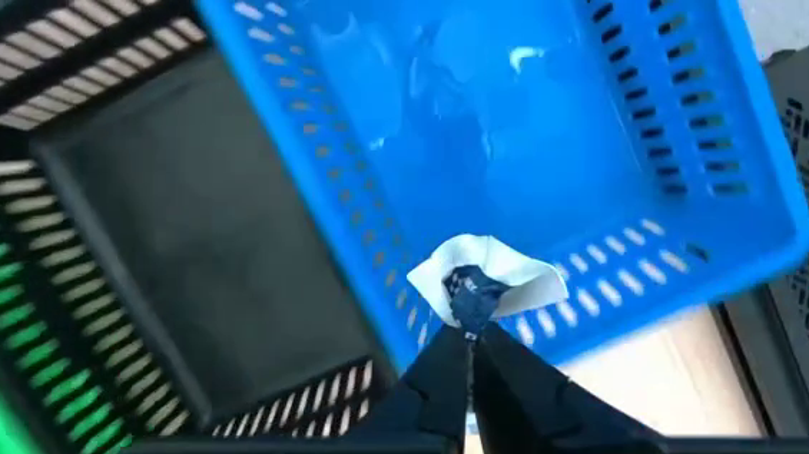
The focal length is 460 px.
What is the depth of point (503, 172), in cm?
16.7
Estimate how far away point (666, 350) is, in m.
0.181
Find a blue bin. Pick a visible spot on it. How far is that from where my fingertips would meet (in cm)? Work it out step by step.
Where the fingertips would meet: pixel (465, 339), depth ≈ 10.9 cm
Blue bin: pixel (533, 129), depth ≈ 16.4 cm
Forward = object depth - fingertip depth = 16.4 - 10.9 = 5.5 cm
Right of the fingertips ≈ 2.9 cm
Down from the fingertips ≈ -6.5 cm
Total distance = √(forward² + right² + down²) = √(5.5² + 2.9² + (-6.5)²) = 9.0 cm
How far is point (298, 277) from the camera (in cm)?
17.7
